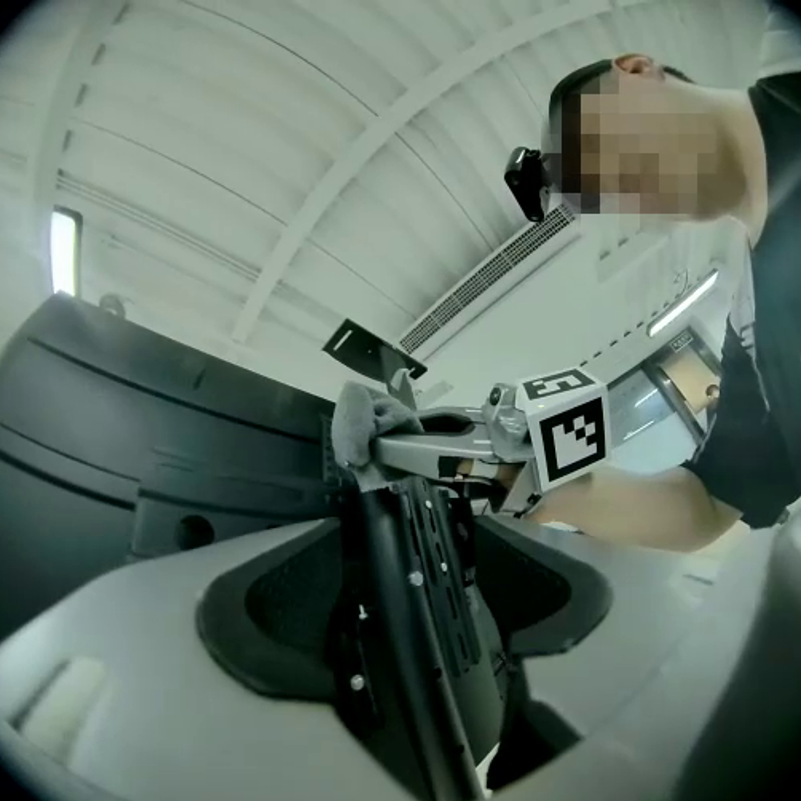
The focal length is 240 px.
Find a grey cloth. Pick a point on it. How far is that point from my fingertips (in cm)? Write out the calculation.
Where the fingertips would meet: pixel (424, 515), depth ≈ 11.0 cm
Grey cloth: pixel (366, 415), depth ≈ 19.3 cm
Ahead = object depth - fingertip depth = 19.3 - 11.0 = 8.3 cm
Right of the fingertips ≈ -4.1 cm
Down from the fingertips ≈ -4.4 cm
Distance = sqrt(ahead^2 + right^2 + down^2) = sqrt(8.3^2 + (-4.1)^2 + (-4.4)^2) = 10.2 cm
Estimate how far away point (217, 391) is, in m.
0.300
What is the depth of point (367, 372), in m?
0.608
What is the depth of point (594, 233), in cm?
137.4
